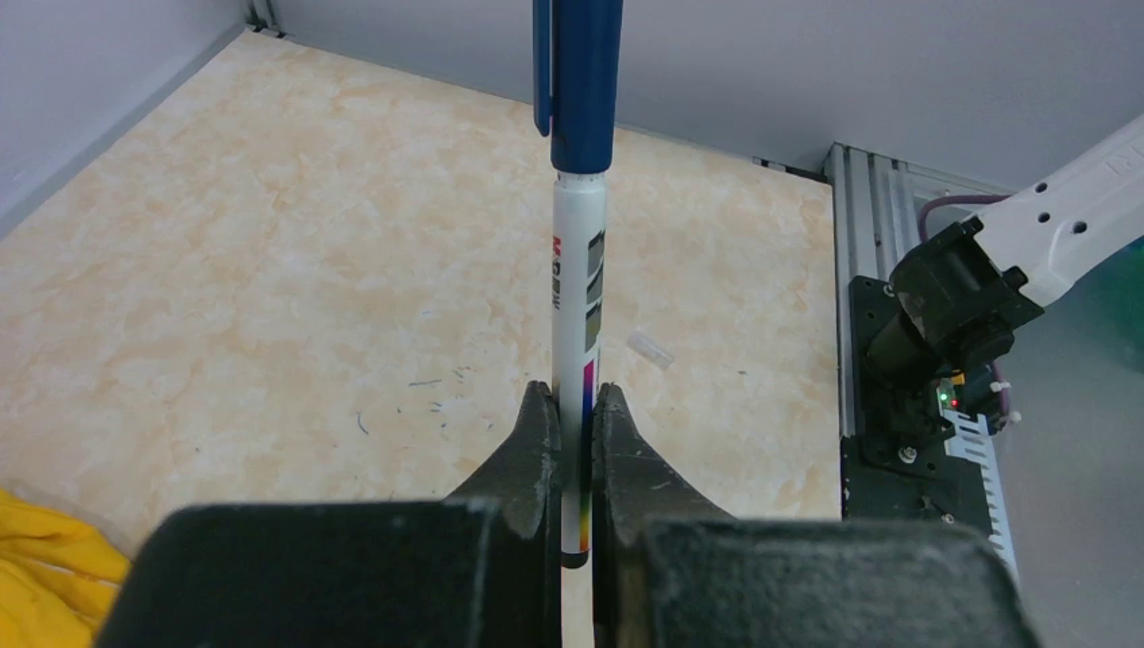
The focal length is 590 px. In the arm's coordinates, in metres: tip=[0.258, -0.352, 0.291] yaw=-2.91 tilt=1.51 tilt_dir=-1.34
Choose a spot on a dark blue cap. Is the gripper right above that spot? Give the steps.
Dark blue cap: pixel (574, 95)
Spot straight below the gripper: (581, 399)
Error right in the picture ≈ -0.008 m
Error up in the picture ≈ 0.010 m
Picture right, in the arm's axes = (cos(yaw), sin(yaw)) = (cos(-2.91), sin(-2.91)) = (-0.973, -0.230)
Picture up, in the arm's axes = (-sin(yaw), cos(yaw)) = (0.230, -0.973)
Move = error right · picture right + error up · picture up = -0.008 · (-0.973, -0.230) + 0.010 · (0.230, -0.973) = (0.010, -0.008) m
Goal = tip + move = (0.258, -0.352) + (0.010, -0.008) = (0.268, -0.360) m
Length of the move = √(0.010² + (-0.008)²) = 0.013 m
Lined up (within 0.02 m)? 0.013 < 0.02, so yes
